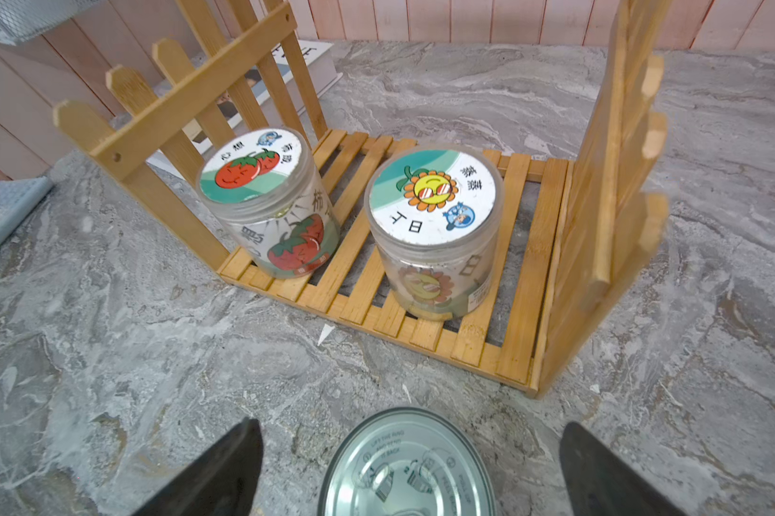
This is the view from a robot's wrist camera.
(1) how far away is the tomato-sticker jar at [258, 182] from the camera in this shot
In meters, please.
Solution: Around 0.219 meters.
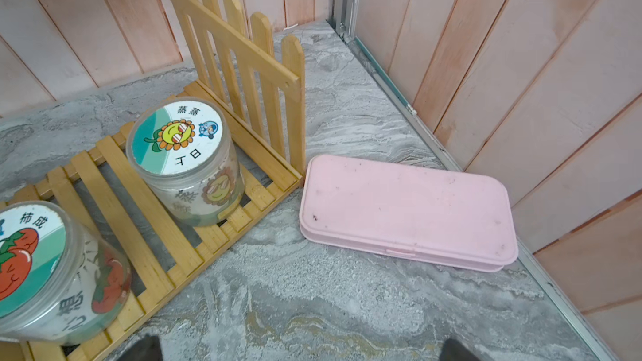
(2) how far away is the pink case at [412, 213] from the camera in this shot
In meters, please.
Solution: Around 0.292 meters.
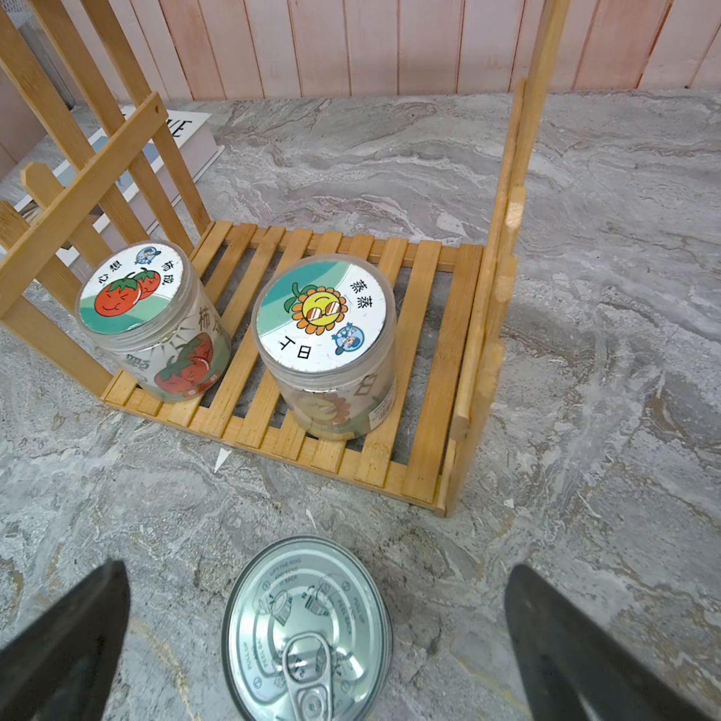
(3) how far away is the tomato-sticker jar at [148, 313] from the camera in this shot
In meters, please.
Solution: Around 0.257 meters.
